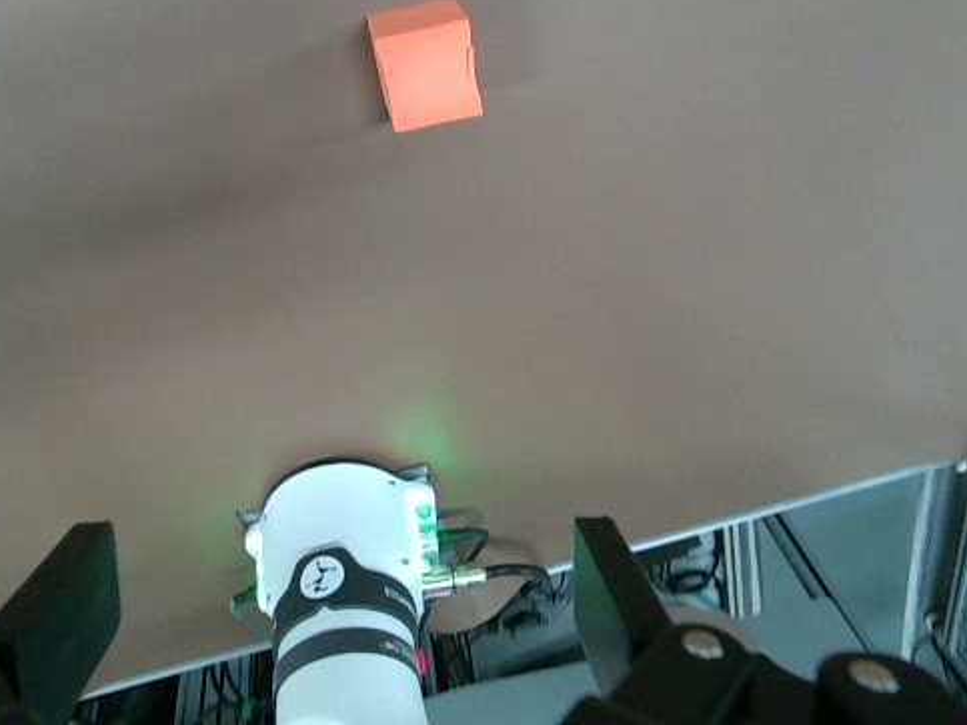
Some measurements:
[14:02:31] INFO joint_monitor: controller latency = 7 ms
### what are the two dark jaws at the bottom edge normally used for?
gripping and picking up objects

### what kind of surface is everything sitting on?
it's a plain, smooth brownish-grey tabletop.

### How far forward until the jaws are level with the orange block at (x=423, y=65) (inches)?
13.1

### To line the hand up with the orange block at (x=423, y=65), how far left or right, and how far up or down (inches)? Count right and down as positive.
[1.2, -5.3]

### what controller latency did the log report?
the log reported a controller latency of 7 ms.

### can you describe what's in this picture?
a view past two dark gripper jaws shows an orange block on a plain tabletop, with the white base of a robot arm and some cables near the table's edge.

